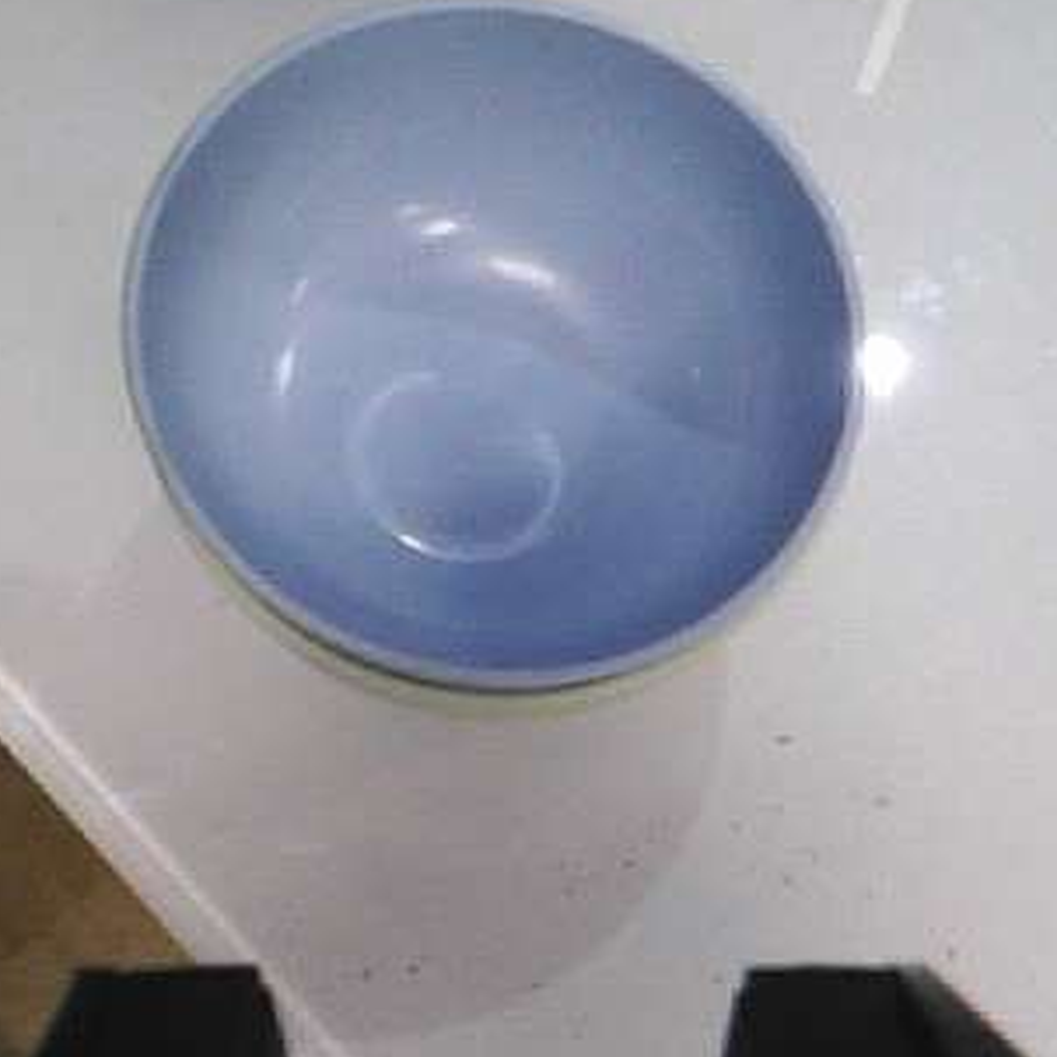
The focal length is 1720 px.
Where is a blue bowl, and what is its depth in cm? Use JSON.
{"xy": [495, 306], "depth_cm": 36.8}
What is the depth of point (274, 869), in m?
0.350
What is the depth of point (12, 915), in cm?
118.0
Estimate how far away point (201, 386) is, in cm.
32.6
